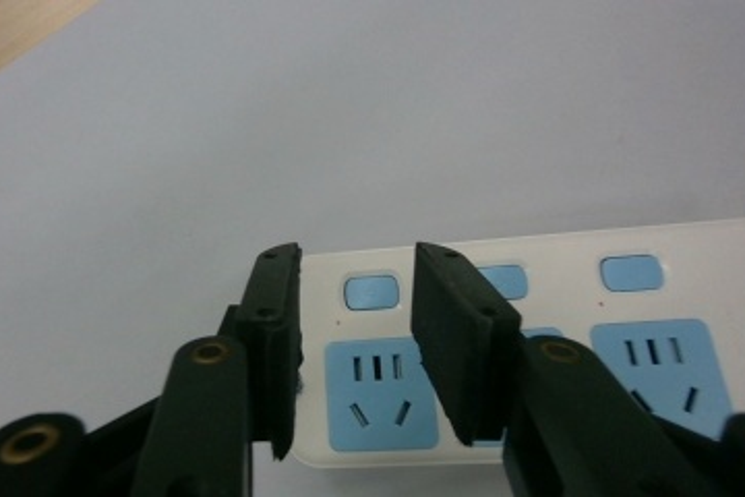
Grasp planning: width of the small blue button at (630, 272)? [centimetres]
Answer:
1.2 cm.
